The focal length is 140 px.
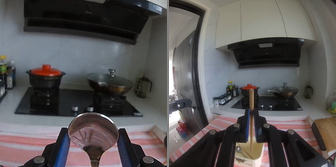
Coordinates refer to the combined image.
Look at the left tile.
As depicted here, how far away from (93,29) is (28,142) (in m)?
0.861

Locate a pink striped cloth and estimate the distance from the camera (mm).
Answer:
(19,151), 503 mm

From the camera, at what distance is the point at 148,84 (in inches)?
45.25

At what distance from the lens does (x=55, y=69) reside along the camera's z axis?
2.963 feet

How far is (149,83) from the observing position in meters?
1.142

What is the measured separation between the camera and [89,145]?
0.101m

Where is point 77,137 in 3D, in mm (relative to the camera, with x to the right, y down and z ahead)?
(-5, 40, 104)

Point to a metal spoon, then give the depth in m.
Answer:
[94,134], 0.104 m

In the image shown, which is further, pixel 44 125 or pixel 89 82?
pixel 89 82

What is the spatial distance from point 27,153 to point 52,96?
43.1 centimetres

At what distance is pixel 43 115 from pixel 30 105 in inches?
5.07

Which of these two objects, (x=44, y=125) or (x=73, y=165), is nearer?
(x=73, y=165)

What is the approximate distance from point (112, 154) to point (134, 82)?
0.864m

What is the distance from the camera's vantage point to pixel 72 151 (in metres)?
0.561

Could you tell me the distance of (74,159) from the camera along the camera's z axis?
20.48 inches

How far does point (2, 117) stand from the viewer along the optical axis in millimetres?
635

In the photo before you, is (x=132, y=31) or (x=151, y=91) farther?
(x=151, y=91)

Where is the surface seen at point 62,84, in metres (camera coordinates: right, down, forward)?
(-0.169, 0.008, 1.191)

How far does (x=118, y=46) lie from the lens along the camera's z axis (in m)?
1.182
